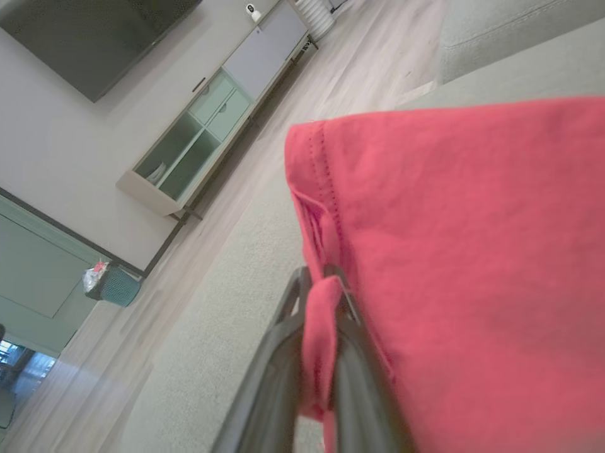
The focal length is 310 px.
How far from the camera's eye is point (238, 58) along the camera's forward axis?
7.614 feet

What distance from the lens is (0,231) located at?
6.310 ft

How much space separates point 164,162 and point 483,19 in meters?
1.993

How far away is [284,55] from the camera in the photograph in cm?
260.6

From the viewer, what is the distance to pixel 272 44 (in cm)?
253.5

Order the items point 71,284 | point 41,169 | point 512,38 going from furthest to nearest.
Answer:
point 71,284 > point 41,169 > point 512,38

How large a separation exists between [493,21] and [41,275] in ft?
8.782

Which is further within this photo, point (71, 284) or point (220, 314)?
point (71, 284)

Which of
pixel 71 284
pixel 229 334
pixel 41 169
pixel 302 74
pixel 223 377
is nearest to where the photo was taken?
pixel 223 377

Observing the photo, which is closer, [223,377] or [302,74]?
[223,377]

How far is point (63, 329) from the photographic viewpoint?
2167mm

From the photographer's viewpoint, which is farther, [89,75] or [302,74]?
[302,74]

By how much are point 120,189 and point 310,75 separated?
1.592 metres

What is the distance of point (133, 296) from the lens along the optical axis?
204.2cm

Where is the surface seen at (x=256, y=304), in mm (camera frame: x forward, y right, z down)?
(272, -41, 69)

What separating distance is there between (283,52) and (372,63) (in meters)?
1.207

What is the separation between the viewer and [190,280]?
1545 millimetres

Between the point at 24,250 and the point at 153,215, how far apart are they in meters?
0.833

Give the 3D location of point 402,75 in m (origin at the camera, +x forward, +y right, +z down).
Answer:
(1.298, 0.408, -0.618)

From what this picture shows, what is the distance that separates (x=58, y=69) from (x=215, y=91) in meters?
0.868

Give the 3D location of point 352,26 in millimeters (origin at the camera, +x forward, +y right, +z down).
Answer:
(2519, 393, -1567)

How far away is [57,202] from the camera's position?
1.832m

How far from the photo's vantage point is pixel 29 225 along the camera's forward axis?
1985 mm
